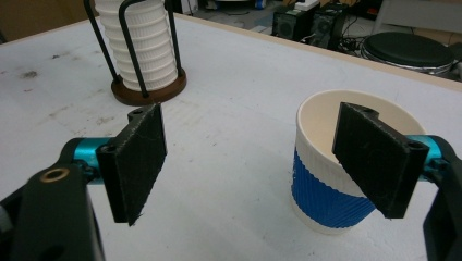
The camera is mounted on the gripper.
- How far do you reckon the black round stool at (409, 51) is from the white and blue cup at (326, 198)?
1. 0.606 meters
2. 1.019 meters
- 2.
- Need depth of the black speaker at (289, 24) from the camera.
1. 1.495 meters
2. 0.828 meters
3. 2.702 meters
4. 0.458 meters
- 1.
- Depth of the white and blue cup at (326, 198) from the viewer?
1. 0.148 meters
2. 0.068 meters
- 1.
